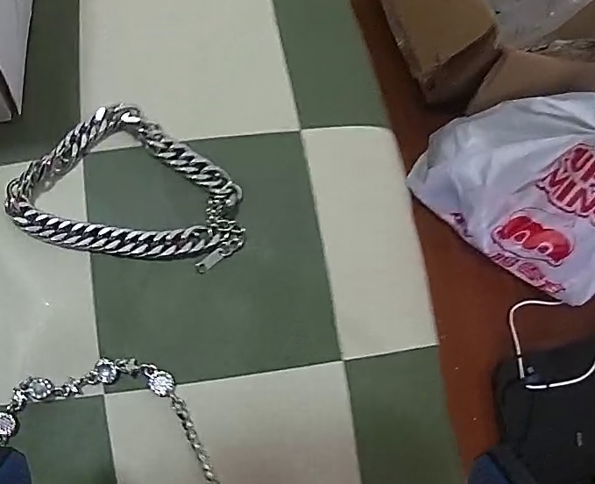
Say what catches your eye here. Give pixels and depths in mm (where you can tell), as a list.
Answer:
- thick silver link chain [113,229]
- brown carton [471,0]: 569 mm
- crystal bracelet [165,459]
- white plastic bag [550,202]: 549 mm
- checkered table [183,36]: 191 mm

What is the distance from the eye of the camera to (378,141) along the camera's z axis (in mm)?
195

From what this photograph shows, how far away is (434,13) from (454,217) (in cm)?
25.6

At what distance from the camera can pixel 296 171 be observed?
18.4 cm

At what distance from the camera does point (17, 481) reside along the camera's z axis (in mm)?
91

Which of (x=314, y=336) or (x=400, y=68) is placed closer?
(x=314, y=336)

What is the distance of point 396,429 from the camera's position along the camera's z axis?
6.59 inches

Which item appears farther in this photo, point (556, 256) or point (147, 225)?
point (556, 256)

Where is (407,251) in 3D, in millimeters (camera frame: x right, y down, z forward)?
(38, 3, 186)

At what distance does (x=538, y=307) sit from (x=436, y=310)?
160 millimetres

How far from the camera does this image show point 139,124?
0.567 ft

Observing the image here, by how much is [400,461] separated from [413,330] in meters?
0.044

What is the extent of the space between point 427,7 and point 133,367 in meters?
0.612

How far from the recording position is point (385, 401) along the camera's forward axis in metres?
0.169

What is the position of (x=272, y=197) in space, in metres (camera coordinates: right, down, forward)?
(-0.008, -0.015, 0.180)

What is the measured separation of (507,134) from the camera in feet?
1.961

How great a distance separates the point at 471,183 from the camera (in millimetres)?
608

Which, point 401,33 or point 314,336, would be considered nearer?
point 314,336
